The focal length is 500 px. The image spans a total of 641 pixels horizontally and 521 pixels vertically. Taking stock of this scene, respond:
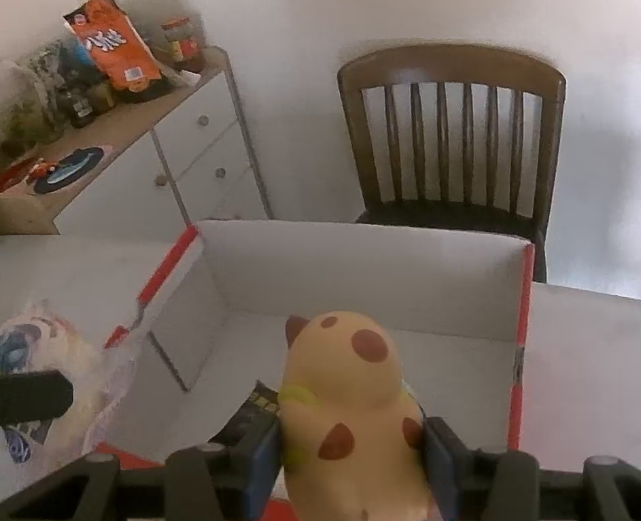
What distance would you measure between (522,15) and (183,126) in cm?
70.6

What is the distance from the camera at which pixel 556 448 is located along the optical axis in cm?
31.9

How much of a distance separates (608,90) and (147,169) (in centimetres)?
91.2

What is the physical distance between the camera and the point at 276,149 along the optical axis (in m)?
1.254

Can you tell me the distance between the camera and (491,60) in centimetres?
88.1

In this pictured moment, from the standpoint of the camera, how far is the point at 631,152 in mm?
915

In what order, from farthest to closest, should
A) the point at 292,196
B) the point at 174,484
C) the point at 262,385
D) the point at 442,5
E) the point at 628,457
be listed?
the point at 292,196
the point at 442,5
the point at 262,385
the point at 628,457
the point at 174,484

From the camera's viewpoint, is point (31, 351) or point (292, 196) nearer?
point (31, 351)

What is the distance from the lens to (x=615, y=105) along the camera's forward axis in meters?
0.868

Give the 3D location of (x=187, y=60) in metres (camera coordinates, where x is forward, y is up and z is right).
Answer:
(1.059, 0.453, -0.303)

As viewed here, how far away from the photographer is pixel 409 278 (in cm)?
38.8

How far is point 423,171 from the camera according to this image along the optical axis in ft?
3.626

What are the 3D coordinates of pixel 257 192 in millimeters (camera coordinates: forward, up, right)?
(1324, 179, -165)

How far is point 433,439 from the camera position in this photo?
0.117 metres

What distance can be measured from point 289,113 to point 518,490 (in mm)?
1173

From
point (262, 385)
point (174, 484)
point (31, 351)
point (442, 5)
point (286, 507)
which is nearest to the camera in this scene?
point (174, 484)

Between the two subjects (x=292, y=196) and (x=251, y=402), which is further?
(x=292, y=196)

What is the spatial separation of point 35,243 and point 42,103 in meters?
0.388

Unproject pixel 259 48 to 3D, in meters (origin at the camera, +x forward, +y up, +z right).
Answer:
(1.082, 0.484, -0.143)

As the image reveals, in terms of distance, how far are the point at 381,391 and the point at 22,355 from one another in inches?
5.63

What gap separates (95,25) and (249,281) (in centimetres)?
78.1

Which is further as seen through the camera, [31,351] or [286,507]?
[286,507]

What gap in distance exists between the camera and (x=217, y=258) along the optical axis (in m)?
0.445
